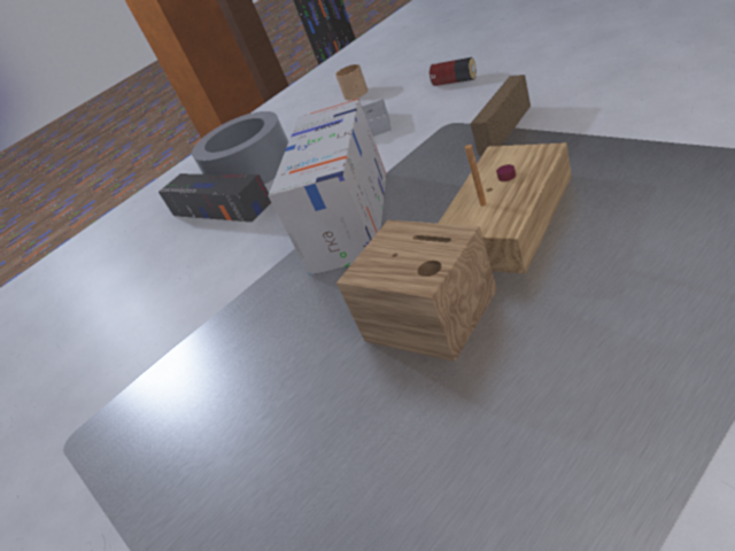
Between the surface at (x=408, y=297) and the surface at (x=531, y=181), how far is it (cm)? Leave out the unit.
16
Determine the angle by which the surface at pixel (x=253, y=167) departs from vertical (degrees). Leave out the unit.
0
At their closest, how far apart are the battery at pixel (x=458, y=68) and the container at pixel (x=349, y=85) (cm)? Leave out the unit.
10
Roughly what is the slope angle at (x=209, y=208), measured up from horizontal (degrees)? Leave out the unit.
90
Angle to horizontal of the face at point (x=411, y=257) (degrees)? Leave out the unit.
0
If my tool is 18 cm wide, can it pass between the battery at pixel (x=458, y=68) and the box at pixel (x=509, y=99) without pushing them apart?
No.
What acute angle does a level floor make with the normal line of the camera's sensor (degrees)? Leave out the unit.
35
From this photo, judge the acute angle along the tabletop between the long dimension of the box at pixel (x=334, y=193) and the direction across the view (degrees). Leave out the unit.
86
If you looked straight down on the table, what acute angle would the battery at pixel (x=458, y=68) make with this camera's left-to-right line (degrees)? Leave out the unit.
24
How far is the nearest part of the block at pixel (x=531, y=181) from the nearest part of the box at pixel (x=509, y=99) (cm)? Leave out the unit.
4
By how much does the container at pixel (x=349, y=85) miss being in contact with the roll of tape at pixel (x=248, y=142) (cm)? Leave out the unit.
12
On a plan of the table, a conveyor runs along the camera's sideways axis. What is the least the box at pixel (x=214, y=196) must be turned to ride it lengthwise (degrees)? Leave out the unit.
32
